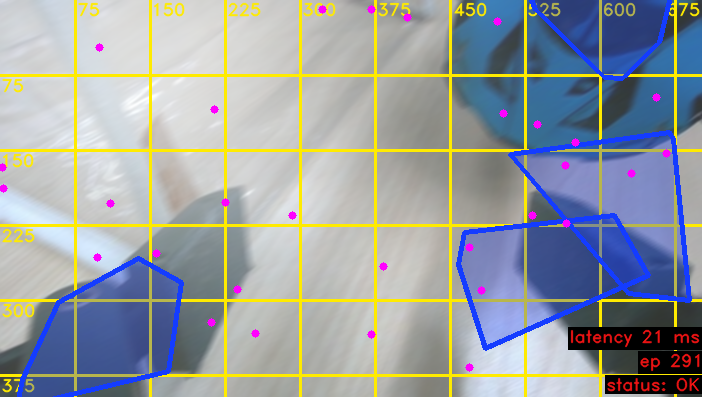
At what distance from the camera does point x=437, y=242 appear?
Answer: About 0.140 m.
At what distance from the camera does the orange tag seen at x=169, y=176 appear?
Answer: About 0.098 m.
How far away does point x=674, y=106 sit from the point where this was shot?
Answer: About 0.088 m.
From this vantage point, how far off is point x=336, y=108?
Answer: About 0.188 m.
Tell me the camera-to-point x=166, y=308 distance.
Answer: About 0.062 m.
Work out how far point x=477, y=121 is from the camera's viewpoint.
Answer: About 0.188 m.
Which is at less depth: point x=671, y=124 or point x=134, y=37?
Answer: Point x=671, y=124.
